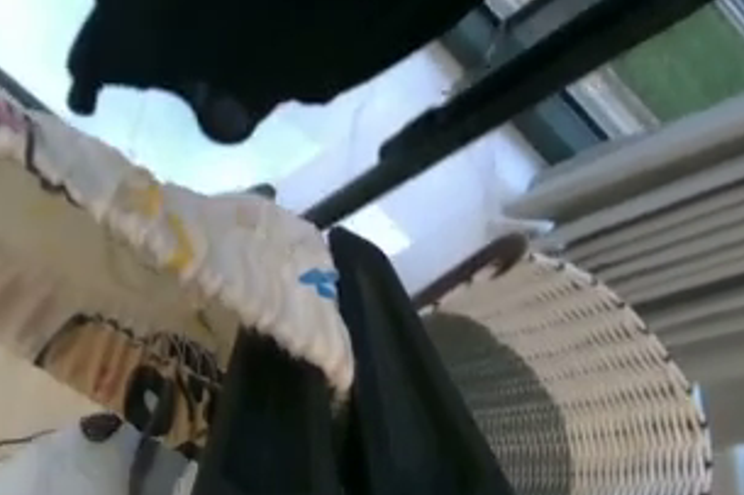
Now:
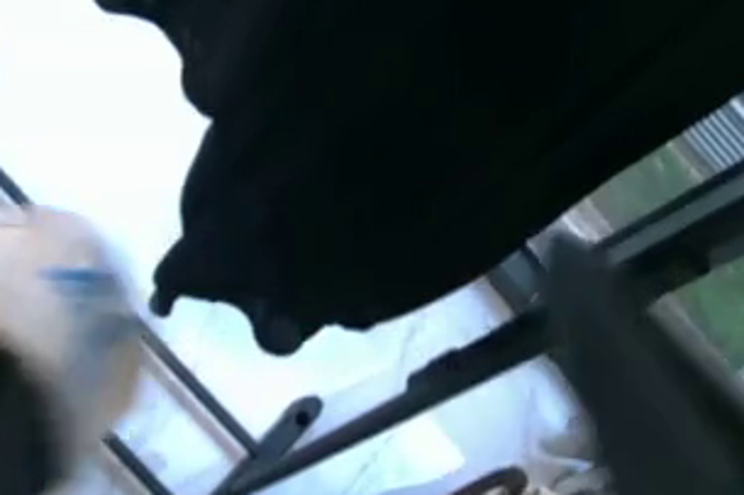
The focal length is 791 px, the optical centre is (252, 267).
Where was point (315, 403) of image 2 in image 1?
[269, 190]
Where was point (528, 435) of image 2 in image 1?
[489, 200]
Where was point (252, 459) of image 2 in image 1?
hidden
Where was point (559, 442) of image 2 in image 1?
[522, 204]
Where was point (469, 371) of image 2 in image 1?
[455, 131]
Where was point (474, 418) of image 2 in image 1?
[435, 189]
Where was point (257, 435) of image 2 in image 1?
hidden
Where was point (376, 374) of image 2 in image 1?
[333, 153]
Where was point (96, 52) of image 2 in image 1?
out of view
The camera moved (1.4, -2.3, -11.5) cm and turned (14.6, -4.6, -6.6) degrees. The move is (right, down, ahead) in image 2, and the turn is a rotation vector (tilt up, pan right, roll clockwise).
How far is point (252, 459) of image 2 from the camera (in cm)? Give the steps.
Same point in image 1: hidden, so can't triangulate
Depth ≈ 111.6 cm
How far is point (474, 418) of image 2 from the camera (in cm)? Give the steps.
Same point in image 1: (435, 189)
Lens distortion: small
With the camera's turn undone = (435, 189) rotated by (-14.6, 4.6, 6.6) degrees = (502, 418)
Shift in x = 502 − 474 = 28 px
Pixels from centre = 502 − 252 = 250 px
Depth = (focal length × move right − pixels from centre × move ahead) ÷ shift = (791 × 1.4 − 250 × (-11.5)) ÷ 28 = (1107.4 − (-2875)) ÷ 28 = 3982.4 ÷ 28 = 142.2 cm
